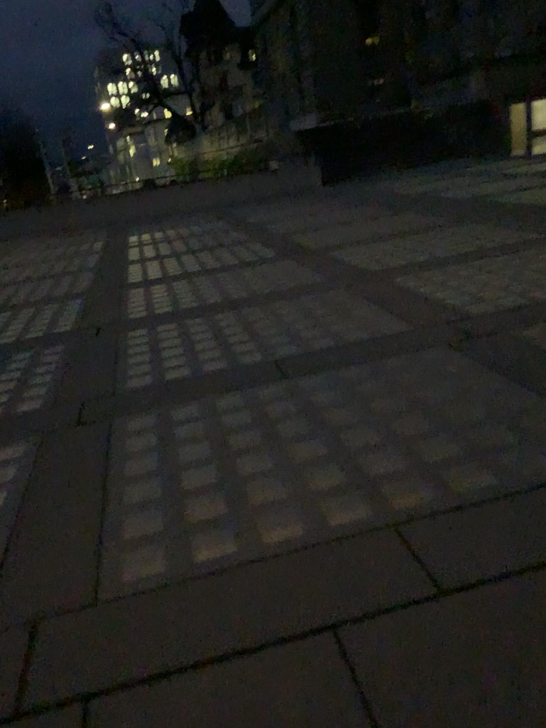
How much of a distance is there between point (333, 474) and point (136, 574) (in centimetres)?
96

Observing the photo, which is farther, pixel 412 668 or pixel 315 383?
pixel 315 383

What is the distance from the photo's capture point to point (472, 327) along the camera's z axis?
172 inches

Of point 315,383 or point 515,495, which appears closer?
point 515,495

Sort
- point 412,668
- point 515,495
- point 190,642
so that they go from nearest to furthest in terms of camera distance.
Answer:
point 412,668
point 190,642
point 515,495

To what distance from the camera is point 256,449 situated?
3.07m

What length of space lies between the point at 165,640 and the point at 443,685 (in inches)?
33.2

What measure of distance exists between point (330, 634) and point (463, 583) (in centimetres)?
47

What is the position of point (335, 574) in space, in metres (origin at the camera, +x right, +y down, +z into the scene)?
(0.22, 0.75, 2.09)

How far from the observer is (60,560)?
2.39 meters

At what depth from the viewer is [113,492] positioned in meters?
2.86

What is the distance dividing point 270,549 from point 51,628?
795mm

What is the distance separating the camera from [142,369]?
4492mm

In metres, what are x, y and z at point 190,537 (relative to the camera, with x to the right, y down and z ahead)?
(-0.32, 0.73, 2.42)

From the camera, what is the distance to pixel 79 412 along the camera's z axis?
3.88 metres

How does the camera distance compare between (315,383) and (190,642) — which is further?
(315,383)

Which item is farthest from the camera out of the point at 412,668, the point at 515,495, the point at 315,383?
the point at 315,383

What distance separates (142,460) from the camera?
10.3 ft

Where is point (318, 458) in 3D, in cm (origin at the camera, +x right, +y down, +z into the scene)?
(22, 49, 290)

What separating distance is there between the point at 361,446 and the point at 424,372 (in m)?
0.98

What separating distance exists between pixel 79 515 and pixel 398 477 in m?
1.42

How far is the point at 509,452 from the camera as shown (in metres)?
2.68

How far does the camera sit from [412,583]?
199 cm
